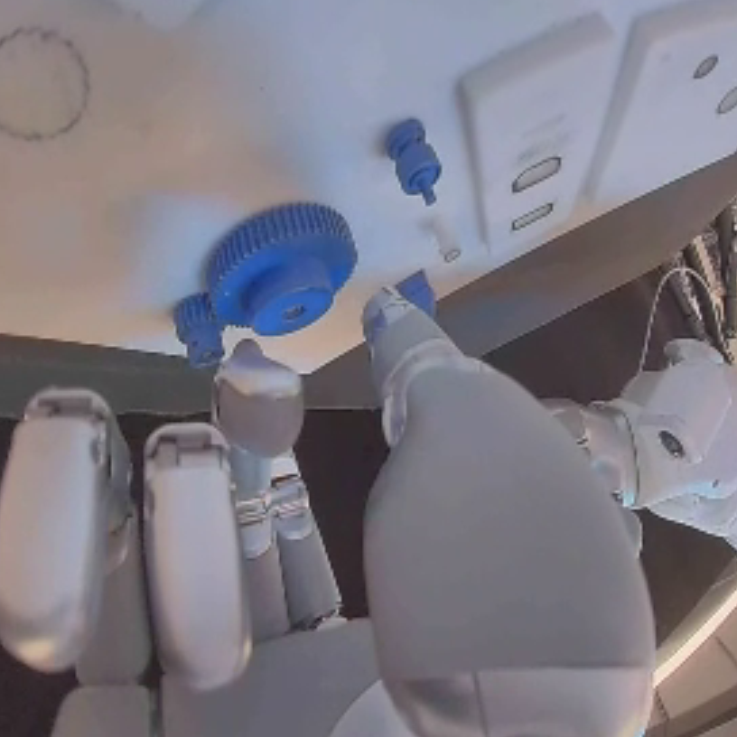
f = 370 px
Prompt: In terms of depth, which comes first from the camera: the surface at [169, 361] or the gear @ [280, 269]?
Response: the gear @ [280, 269]

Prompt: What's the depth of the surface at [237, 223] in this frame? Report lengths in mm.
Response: 118 mm

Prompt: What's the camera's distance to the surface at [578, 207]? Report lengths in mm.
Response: 201 mm

